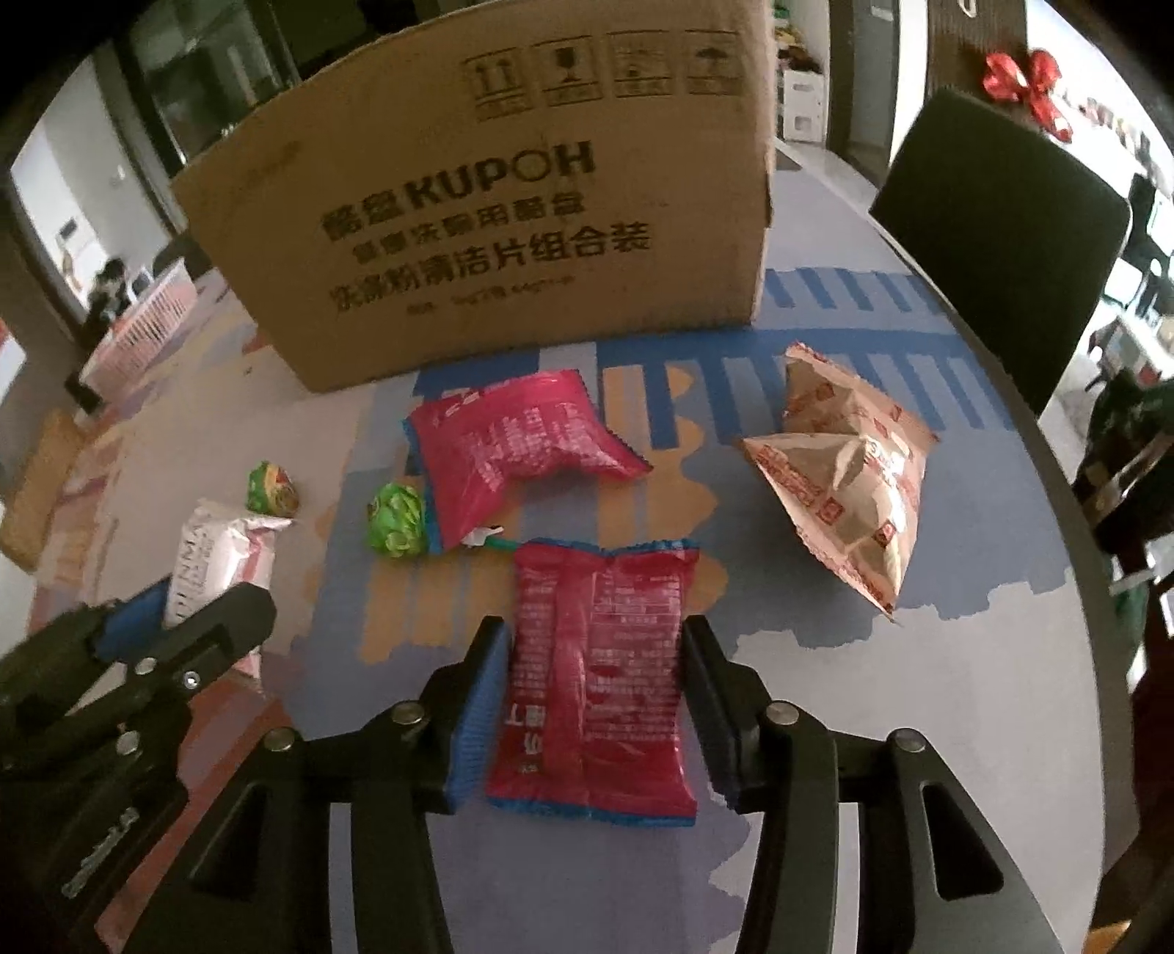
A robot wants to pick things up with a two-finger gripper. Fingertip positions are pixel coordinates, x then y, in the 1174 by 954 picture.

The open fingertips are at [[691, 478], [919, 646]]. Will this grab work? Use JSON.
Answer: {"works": true}

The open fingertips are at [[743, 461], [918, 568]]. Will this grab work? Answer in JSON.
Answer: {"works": true}

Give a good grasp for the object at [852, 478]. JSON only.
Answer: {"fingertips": [[740, 432], [936, 532]]}

